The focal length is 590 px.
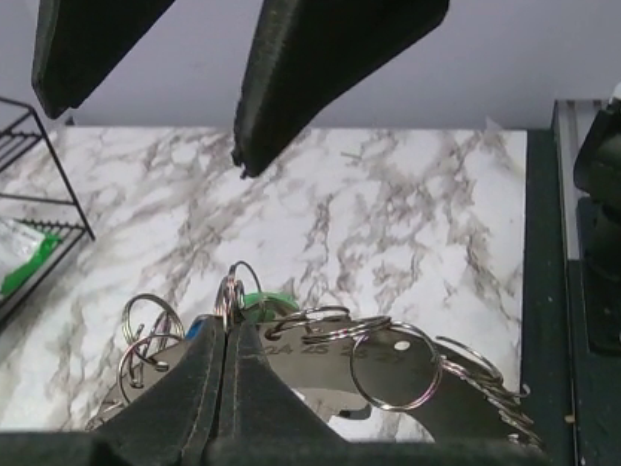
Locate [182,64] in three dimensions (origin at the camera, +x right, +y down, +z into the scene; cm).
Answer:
(-18.9, -24.7, 85.4)

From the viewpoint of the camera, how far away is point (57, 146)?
871 mm

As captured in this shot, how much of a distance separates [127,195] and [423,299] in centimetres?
40.6

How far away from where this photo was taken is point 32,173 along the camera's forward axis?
816 mm

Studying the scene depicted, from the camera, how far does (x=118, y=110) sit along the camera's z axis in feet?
3.081

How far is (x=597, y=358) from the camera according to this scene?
1.512ft

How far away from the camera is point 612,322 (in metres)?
0.477

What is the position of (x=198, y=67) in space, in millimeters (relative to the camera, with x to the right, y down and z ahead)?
(-164, -240, 847)

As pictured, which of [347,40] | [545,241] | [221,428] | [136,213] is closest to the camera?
[221,428]

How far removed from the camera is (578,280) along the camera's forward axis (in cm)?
52.8

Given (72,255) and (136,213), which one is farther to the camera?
(136,213)

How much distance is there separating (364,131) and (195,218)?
0.259 m

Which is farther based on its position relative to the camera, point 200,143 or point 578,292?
point 200,143

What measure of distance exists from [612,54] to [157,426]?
0.775m

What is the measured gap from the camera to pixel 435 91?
785 mm

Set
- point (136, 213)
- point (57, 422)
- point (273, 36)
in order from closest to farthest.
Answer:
point (273, 36), point (57, 422), point (136, 213)

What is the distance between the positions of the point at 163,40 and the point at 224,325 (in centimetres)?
78.6

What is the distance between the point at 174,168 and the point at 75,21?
2.090 ft

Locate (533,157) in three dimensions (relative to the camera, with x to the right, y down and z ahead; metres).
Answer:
(0.251, -0.085, 0.689)

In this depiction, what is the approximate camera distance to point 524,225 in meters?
0.598

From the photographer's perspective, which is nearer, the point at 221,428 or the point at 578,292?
the point at 221,428

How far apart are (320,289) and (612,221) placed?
24.8 centimetres

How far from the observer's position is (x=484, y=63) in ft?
2.462
